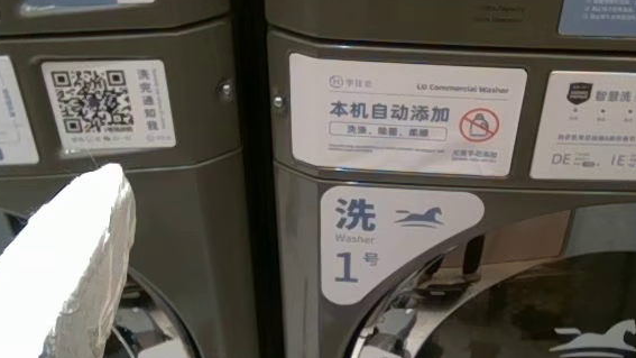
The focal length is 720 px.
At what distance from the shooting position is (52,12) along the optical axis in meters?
0.587

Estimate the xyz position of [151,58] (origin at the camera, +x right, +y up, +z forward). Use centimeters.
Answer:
(-13.4, 9.8, 61.7)

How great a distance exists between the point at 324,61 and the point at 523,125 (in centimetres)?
17.3

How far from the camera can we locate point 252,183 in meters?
0.752

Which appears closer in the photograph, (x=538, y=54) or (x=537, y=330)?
(x=538, y=54)

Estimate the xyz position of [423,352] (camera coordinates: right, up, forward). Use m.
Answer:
(0.118, -0.190, 0.794)

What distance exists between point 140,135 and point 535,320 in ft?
1.462

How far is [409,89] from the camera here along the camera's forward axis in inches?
23.68

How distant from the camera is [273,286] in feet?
2.793

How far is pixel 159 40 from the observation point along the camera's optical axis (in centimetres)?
60.9

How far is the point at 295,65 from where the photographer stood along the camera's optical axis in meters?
0.609

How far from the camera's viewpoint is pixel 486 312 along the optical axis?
29.98 inches

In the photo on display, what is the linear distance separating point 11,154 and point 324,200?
279 millimetres

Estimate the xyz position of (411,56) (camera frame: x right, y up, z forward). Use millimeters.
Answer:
(75, 96, 585)

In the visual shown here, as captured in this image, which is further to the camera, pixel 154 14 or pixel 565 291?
pixel 565 291

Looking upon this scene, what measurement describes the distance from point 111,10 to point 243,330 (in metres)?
0.401

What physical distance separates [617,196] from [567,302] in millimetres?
153

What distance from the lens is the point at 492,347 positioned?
2.607 feet

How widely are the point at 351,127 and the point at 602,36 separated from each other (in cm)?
21.1

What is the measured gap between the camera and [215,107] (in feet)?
2.181
